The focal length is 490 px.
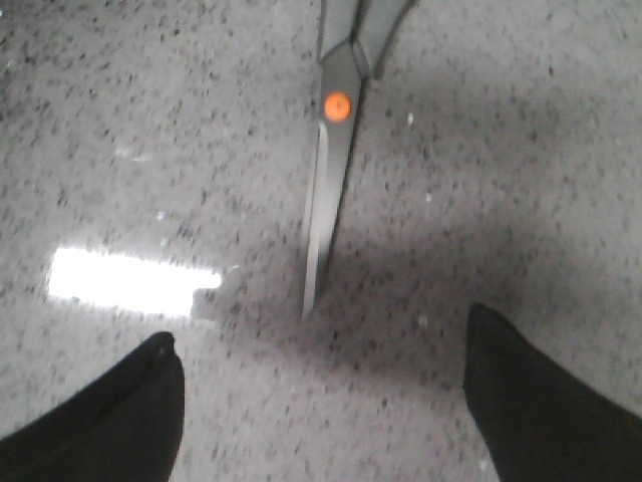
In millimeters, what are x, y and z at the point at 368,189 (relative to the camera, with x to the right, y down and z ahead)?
(20, -16, 198)

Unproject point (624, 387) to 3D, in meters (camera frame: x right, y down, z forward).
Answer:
(0.126, 0.065, 0.205)

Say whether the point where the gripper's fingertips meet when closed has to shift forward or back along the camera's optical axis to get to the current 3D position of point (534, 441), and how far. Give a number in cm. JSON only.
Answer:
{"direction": "back", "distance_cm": 3.0}

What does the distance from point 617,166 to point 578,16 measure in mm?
62

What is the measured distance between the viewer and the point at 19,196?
19.2cm

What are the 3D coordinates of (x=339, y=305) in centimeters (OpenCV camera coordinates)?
(0.9, 3.1, 19.9)

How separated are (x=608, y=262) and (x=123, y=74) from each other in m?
0.207

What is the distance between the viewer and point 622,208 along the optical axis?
203 mm

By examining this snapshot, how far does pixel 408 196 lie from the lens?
0.199 m

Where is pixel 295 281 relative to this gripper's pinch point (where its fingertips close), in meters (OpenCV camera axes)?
(-0.012, -0.011, 0.081)

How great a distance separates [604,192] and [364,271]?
0.103m

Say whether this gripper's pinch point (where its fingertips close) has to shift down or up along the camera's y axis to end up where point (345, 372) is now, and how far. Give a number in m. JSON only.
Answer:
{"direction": "down", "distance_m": 0.026}

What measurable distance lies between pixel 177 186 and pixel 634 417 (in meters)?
0.164

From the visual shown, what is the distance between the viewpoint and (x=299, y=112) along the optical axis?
196 millimetres

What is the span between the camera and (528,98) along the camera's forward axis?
20.0cm

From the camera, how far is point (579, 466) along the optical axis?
7.1 cm

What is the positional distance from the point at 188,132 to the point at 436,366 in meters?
0.137

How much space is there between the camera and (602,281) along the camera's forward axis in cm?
20.3

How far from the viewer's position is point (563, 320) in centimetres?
20.3

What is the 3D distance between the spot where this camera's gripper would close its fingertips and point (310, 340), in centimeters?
8.4

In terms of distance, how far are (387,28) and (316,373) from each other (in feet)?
0.451

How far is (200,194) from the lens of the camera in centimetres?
19.5
